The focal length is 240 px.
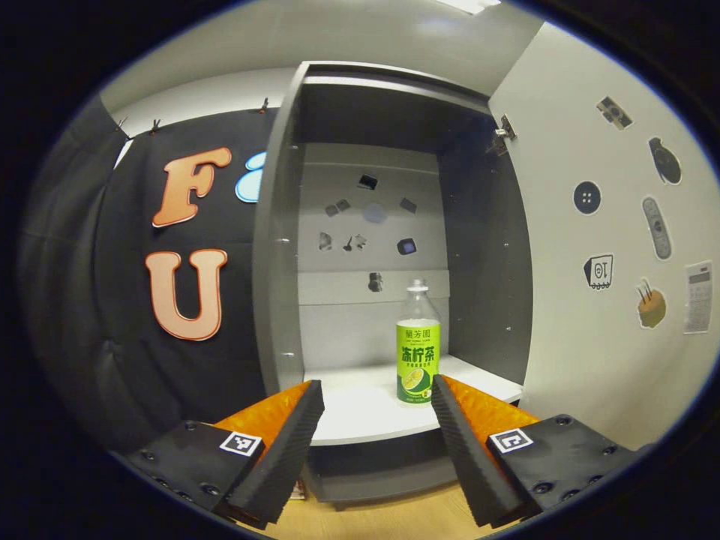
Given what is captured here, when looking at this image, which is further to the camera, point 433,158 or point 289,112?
point 433,158

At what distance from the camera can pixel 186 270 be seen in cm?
58.9

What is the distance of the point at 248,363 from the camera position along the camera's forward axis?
609 millimetres

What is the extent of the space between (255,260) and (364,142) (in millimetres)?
511

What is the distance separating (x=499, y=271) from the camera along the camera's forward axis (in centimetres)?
36.9

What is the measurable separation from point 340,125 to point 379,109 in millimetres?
112

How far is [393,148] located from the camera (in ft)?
1.87

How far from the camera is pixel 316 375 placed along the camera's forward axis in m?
0.45

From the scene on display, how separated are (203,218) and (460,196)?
0.72 m

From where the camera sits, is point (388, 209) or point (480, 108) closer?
point (480, 108)

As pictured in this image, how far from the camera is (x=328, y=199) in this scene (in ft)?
1.77

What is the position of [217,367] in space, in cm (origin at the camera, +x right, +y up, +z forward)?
(-45.3, -34.1, 59.5)

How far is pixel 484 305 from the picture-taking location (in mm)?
411

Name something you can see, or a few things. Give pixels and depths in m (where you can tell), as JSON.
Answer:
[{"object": "cabinet", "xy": [279, 247]}, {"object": "shelf", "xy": [361, 409], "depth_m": 0.299}]

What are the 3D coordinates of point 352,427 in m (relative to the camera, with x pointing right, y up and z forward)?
(-0.014, -0.228, 0.245)

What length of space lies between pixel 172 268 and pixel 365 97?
73.0 centimetres

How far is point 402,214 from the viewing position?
0.56m

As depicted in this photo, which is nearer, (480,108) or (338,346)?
(480,108)
